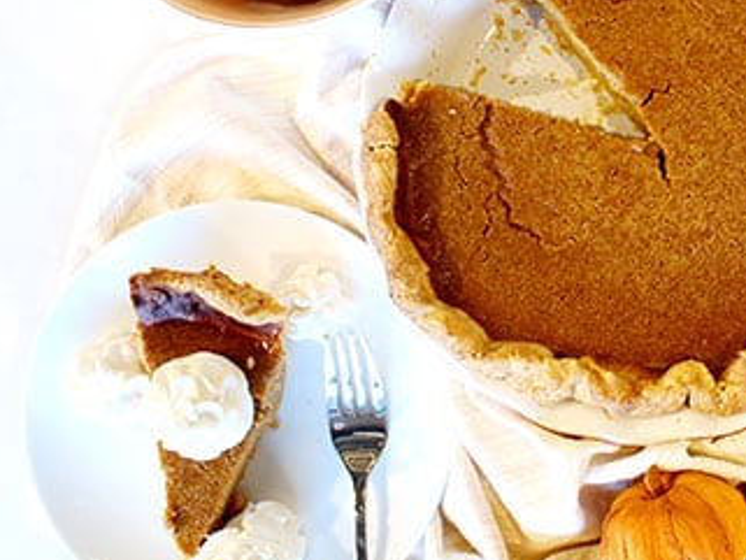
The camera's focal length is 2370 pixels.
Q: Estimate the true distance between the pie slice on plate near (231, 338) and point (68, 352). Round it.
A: about 3 inches
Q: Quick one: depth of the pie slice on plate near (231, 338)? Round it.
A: about 42 inches
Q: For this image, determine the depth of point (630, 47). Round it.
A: about 44 inches
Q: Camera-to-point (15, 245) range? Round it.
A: about 44 inches
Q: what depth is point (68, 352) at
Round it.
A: about 43 inches
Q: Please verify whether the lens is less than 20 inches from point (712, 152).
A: nope
